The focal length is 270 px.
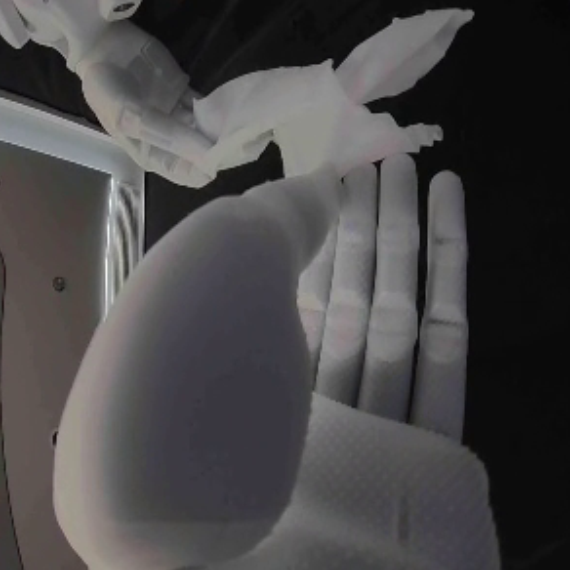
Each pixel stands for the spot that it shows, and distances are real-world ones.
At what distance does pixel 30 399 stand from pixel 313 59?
152.7cm

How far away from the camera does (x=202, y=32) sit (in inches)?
37.54

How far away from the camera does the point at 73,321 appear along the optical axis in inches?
39.15

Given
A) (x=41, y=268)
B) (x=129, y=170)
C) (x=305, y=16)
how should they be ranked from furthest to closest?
(x=129, y=170) > (x=41, y=268) > (x=305, y=16)

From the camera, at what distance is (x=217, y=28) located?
92.9 centimetres

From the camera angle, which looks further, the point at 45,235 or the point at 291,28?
the point at 45,235

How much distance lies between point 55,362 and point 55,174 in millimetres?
771

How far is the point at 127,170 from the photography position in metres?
1.330

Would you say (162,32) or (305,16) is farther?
(162,32)

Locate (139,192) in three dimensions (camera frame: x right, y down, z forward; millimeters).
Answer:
(-859, -437, 1375)

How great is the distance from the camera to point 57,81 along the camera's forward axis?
2.881ft

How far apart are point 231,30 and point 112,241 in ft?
3.386

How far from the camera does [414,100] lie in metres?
0.482

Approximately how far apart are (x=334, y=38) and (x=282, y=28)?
244mm

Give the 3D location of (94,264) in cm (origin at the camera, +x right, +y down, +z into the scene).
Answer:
(-96.2, -7.2, 112.1)

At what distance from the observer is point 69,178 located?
105.1cm

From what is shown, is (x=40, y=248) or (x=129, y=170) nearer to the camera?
(x=40, y=248)

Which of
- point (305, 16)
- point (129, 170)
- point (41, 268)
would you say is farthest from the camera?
point (129, 170)

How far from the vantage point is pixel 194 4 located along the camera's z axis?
847 mm

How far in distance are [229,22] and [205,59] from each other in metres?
0.180

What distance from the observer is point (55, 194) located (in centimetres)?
98.6

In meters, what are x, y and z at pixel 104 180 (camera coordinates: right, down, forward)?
(-1.006, -0.463, 1.212)

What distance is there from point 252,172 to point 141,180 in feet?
3.225
